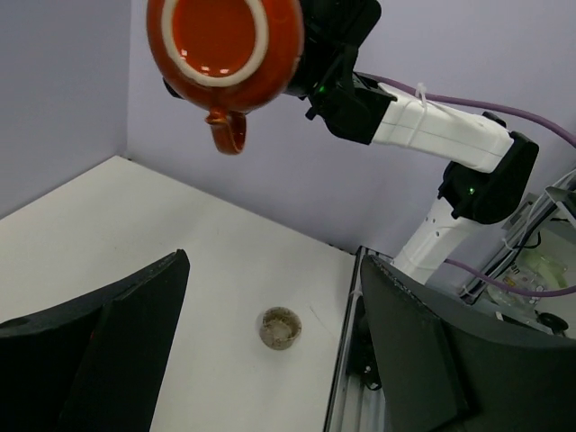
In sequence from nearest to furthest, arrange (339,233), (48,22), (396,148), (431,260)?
1. (431,260)
2. (48,22)
3. (396,148)
4. (339,233)

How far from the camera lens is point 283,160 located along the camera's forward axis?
0.881m

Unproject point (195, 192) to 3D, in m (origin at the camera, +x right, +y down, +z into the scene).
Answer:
(-0.240, -0.069, 0.931)

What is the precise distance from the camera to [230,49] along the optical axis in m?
0.171

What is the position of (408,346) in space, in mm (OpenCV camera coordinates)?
(32, 34, 93)

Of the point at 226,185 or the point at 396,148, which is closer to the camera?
the point at 396,148

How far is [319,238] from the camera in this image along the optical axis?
980mm

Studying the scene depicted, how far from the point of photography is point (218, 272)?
2.419 ft

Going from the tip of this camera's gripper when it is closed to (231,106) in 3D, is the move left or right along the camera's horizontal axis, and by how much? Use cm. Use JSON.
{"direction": "left", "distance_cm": 2.4}

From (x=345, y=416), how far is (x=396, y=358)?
1.822 ft

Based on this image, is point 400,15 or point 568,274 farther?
point 568,274

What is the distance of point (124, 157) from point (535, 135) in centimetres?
101.3

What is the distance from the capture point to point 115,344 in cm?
8.9

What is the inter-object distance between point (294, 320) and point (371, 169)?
1.308ft

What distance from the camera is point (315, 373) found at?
62.1 cm

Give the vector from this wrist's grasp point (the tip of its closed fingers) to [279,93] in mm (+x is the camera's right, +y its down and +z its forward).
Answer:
(2, -87, 46)

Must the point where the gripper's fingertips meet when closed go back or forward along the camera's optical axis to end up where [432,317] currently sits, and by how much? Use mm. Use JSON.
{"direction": "back", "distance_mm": 69}

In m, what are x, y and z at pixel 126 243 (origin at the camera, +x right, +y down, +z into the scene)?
(-0.330, 0.052, 0.722)

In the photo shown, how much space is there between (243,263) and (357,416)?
1.220 ft

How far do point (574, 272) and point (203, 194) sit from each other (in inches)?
36.89

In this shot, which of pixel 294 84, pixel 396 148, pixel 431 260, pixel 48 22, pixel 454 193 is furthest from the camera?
pixel 396 148

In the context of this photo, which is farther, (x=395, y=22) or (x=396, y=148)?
(x=396, y=148)

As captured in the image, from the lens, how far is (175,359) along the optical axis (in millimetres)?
566

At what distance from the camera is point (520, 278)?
2.893 feet

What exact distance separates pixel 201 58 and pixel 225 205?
2.494ft

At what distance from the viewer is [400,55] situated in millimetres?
692

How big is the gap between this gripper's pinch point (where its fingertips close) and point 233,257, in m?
0.649
